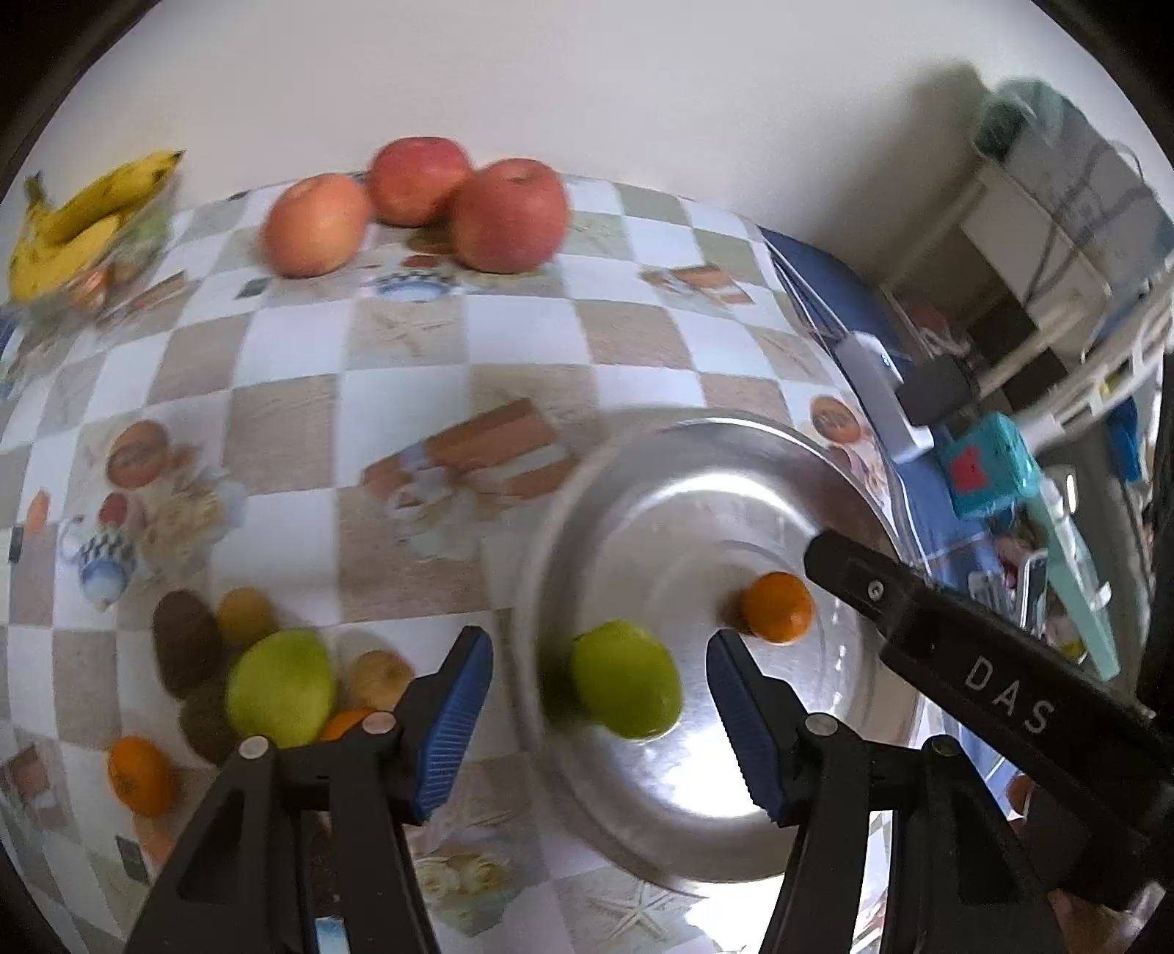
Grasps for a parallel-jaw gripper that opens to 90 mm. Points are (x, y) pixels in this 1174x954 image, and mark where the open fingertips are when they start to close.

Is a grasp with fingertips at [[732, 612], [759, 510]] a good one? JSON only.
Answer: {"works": false, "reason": "finger_hits_object"}

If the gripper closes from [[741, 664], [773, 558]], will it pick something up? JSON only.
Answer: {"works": true}

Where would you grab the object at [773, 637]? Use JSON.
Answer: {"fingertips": [[754, 556], [775, 666]]}

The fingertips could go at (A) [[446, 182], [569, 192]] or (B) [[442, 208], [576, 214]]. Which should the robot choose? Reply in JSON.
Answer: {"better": "B", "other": "slips"}

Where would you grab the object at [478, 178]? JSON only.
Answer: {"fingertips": [[445, 210], [577, 219]]}

